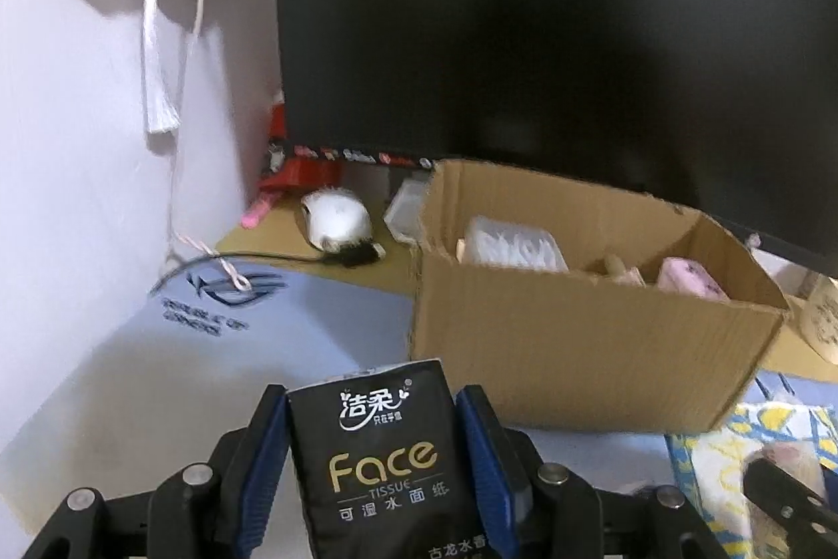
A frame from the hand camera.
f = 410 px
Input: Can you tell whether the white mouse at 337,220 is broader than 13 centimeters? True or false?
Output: False
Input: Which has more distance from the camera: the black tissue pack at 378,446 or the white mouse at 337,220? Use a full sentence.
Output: Between the white mouse at 337,220 and the black tissue pack at 378,446, the object deeper in the scene is the white mouse.
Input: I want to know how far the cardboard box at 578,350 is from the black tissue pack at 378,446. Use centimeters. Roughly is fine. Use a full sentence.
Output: The distance separating the cardboard box at 578,350 and the black tissue pack at 378,446 is roughly 12 centimeters.
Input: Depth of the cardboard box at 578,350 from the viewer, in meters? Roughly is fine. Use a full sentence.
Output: Relative to the camera, the cardboard box at 578,350 sits at a depth of 0.18 meters.
